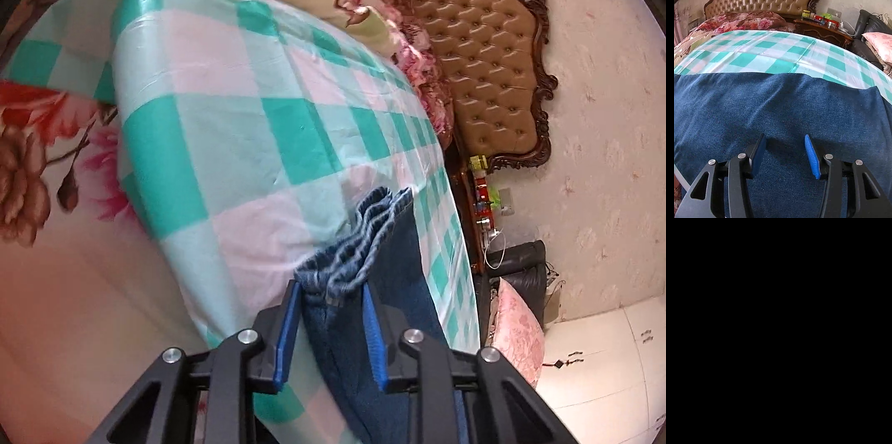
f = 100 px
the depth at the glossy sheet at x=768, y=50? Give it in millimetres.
258

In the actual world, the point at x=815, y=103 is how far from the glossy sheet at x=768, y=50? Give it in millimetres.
211

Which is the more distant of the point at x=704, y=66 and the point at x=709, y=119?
point at x=704, y=66

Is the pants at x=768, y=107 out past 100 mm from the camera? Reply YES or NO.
YES

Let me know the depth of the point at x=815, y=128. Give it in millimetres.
130

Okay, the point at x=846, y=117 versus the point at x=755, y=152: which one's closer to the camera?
point at x=755, y=152

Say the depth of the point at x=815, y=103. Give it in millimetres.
148

